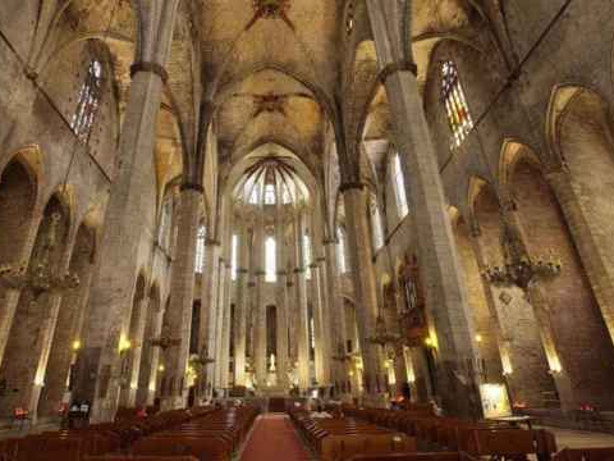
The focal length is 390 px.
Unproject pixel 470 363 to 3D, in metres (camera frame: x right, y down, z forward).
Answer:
(3.40, 2.80, 8.49)

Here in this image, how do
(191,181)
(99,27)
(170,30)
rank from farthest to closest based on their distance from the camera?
(191,181), (99,27), (170,30)

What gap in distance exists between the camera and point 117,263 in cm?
887

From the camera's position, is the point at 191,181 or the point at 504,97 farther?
the point at 191,181

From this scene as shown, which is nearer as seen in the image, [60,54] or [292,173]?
[60,54]

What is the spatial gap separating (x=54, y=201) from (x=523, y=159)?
63.2 ft

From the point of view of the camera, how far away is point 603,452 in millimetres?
3368

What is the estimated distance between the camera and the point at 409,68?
12042 mm

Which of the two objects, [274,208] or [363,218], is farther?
[274,208]

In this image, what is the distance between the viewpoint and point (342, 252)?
3488 centimetres

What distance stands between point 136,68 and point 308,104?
18096mm

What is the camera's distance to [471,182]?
16.3m

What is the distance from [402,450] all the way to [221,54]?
22219mm

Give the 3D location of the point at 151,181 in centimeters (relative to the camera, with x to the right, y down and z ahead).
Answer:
(-982, -310, 2346)

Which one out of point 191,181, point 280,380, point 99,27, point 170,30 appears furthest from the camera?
point 280,380

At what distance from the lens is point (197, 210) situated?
65.0ft

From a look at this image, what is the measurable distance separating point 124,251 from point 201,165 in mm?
12252

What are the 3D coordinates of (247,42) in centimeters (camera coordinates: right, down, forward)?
(-354, -1093, 2226)

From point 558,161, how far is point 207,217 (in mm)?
20297

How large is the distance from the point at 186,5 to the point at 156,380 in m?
22.2

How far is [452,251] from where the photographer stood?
31.4ft

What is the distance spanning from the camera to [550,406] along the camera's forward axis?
1415cm

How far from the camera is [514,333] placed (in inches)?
596
